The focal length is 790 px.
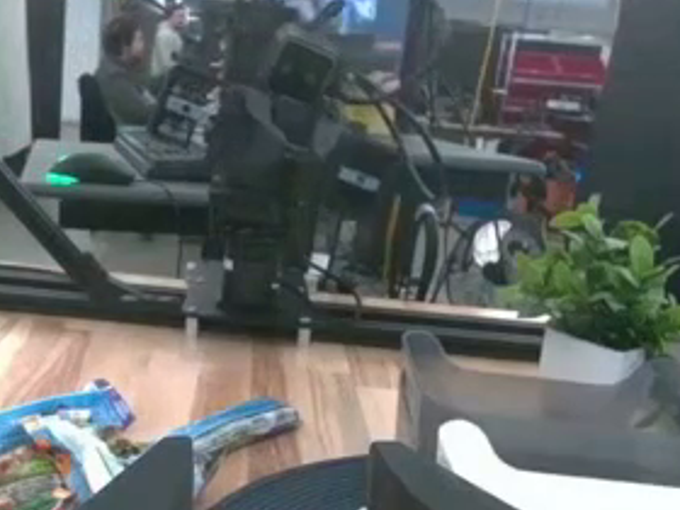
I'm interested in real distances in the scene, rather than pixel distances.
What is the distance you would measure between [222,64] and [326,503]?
0.356 m

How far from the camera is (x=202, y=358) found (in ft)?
2.224

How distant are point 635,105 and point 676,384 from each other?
3.880 m

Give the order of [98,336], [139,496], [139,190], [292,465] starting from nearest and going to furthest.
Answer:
[139,496] → [292,465] → [98,336] → [139,190]

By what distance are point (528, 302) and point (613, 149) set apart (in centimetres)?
380.9

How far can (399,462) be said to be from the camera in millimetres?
97

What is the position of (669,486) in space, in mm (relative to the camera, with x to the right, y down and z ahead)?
(168, 121, 430)

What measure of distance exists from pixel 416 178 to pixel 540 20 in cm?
416.6

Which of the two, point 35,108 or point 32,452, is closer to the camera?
point 32,452

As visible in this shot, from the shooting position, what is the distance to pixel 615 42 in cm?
432.6

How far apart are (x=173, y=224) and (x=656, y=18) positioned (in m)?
3.635

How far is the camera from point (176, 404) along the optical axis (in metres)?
0.578

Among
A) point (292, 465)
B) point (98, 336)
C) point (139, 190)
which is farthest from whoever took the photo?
point (139, 190)

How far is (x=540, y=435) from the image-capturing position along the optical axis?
16.80 inches

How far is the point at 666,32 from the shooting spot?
13.501ft

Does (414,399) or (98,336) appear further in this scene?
(98,336)

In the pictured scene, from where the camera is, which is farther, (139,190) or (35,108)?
(35,108)

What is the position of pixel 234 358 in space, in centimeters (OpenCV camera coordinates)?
(-9.4, 9.1, 68.9)

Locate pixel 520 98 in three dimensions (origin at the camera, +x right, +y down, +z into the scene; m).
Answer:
(0.962, -0.844, 4.656)

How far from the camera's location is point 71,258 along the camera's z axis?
2.383 feet

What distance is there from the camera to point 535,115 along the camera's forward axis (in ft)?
15.167

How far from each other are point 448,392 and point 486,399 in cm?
2.7

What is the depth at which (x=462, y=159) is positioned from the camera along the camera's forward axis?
1.290 metres
